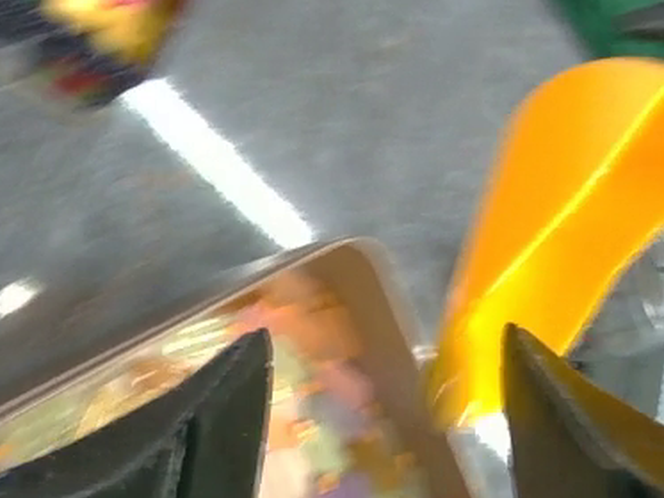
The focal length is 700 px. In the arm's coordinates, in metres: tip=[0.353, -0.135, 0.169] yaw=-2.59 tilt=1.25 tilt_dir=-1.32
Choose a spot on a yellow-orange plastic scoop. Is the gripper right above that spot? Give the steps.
Yellow-orange plastic scoop: at (609, 150)
Where the gripper would land: (108, 389)
Gap right in the picture ~ 0.032 m
Gap up in the picture ~ 0.041 m
Picture right, in the arm's axes = (cos(yaw), sin(yaw)) = (cos(-2.59), sin(-2.59)) = (-0.852, -0.524)
Picture up, in the arm's axes = (-sin(yaw), cos(yaw)) = (0.524, -0.852)
Move = gap right * picture right + gap up * picture up = 0.032 * (-0.852, -0.524) + 0.041 * (0.524, -0.852) = (-0.006, -0.052) m
New position = tip + move = (0.353, -0.135) + (-0.006, -0.052) = (0.347, -0.187) m
Distance to move = sqrt((-0.006)**2 + (-0.052)**2) = 0.052 m
Lined up (within 0.02 m)? 0.052 >= 0.02, so no
